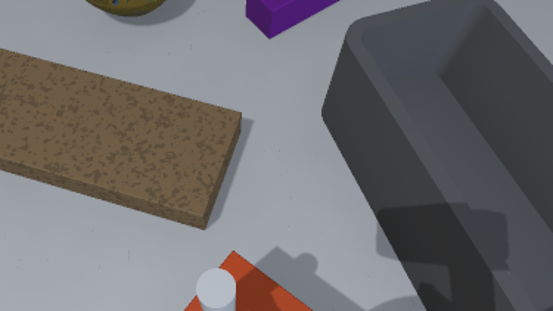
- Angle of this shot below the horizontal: 59 degrees
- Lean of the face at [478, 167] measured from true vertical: 90 degrees
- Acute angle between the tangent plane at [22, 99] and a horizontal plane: 0 degrees
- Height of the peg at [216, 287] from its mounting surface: 5.2 centimeters
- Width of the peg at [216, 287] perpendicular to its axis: 1.3 centimeters
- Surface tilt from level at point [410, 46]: 90 degrees
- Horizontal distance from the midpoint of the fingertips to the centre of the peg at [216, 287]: 2.9 centimeters
